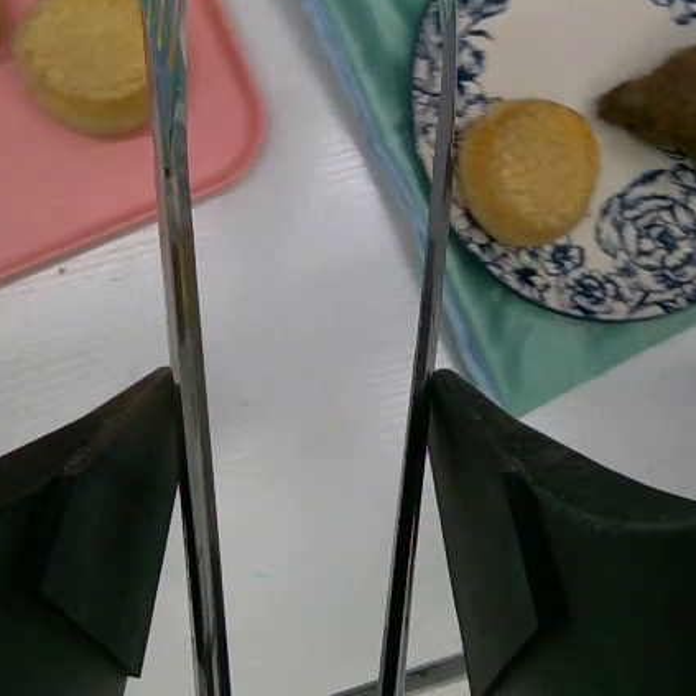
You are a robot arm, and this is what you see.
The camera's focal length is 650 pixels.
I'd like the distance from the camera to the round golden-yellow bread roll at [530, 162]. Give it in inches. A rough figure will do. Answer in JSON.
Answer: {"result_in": 11}
